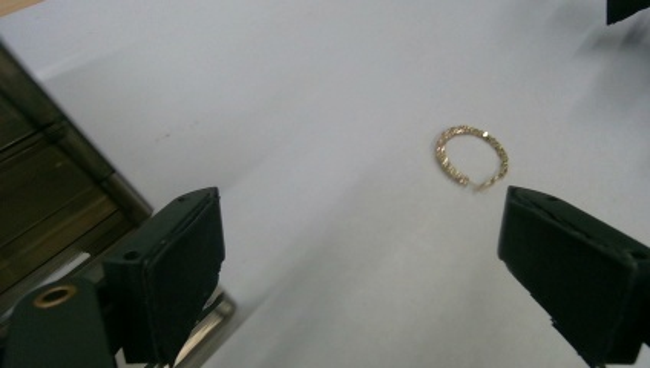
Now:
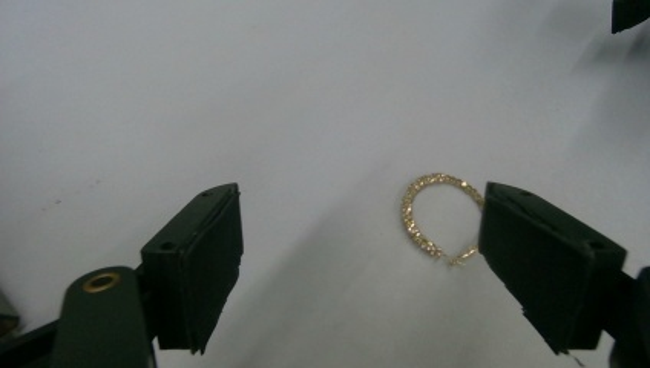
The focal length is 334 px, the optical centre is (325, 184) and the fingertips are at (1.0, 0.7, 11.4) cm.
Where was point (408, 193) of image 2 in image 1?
[441, 139]
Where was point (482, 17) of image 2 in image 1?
[495, 13]
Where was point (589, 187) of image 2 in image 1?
[586, 142]
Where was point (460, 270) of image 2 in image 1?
[484, 195]
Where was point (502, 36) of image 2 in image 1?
[513, 27]
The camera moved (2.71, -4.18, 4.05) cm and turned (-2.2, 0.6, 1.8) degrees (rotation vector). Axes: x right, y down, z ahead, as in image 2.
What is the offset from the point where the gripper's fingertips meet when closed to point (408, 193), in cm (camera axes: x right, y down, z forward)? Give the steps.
Same point in image 1: (441, 139)
Lens distortion: small
With the camera's turn undone = (441, 139) rotated by (2.2, -0.6, -1.8) degrees = (436, 122)
Shift in y = 122 − 193 = -71 px
Pixels from centre = 122 − 184 = -62 px
Depth = (focal length × move down − pixels from centre × move ahead) / shift = (334 × (-4.18) − (-62) × 4.05) / (-71) = (-1396.12 − (-251.1)) / (-71) = -1145.02 / (-71) = 16.1 cm
Right of the camera = (x − centre x) × depth / focal length = (408 − 325) × 16.1 / 334 = 4.0 cm
Down from the camera = (y − centre y) × depth / focal length = (193 − 184) × 16.1 / 334 = 0.4 cm
Offset = (right, down, depth) − fingertips = (4.0, 0.4, 16.1) − (1.0, 0.7, 11.4) = (3.0, -0.3, 4.7) cm
Is that point where the fingertips would close? no
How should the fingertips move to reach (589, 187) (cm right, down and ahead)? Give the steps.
Same point in image 1: (586, 142)
Lens distortion: small
With the camera's turn undone = (586, 142) rotated by (2.2, -0.6, -1.8) degrees = (580, 121)
Shift in y = 121 − 187 = -66 px
Pixels from centre = 121 − 184 = -63 px
Depth = (focal length × move down − pixels from centre × move ahead) / shift = (334 × (-4.18) − (-63) × 4.05) / (-66) = (-1396.12 − (-255.15)) / (-66) = -1140.97 / (-66) = 17.3 cm
Right of the camera ≈ 13.9 cm
Down from the camera ≈ 0.2 cm
Offset = (right, down, depth) − fingertips = (13.9, 0.2, 17.3) − (1.0, 0.7, 11.4) = (12.9, -0.5, 5.9) cm
Is that point where the fingertips would close? no
